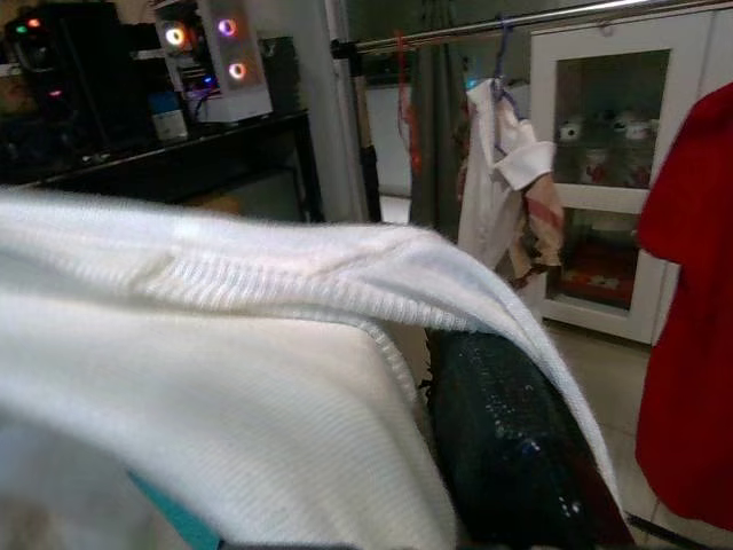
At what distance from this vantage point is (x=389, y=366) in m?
0.07

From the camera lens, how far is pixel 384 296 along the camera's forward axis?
71 mm

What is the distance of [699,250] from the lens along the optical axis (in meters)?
0.59

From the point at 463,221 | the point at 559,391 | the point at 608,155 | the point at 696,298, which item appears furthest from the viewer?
the point at 608,155

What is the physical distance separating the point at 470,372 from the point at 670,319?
76.7 centimetres

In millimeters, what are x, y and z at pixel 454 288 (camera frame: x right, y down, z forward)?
(14, 3, 71)

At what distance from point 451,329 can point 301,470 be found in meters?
0.03

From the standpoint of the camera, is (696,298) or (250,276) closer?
(250,276)

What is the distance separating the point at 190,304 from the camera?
0.233 feet

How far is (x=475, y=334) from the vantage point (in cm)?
7.1

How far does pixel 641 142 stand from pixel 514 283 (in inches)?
26.90

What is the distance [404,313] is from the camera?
71mm

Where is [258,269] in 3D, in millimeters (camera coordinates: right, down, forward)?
(-17, 0, 71)

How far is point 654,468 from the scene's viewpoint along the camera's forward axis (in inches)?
29.89

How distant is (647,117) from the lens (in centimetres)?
104.1

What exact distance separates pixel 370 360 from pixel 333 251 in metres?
0.02

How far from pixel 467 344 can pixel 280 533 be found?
0.129 ft

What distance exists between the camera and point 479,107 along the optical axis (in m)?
0.68

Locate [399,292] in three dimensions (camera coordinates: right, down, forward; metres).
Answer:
(0.005, 0.003, 0.071)

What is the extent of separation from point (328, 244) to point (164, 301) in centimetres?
2.7

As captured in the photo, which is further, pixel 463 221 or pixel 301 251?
pixel 463 221

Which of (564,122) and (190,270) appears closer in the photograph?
(190,270)

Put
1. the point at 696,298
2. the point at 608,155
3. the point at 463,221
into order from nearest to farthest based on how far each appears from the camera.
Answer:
the point at 696,298 < the point at 463,221 < the point at 608,155
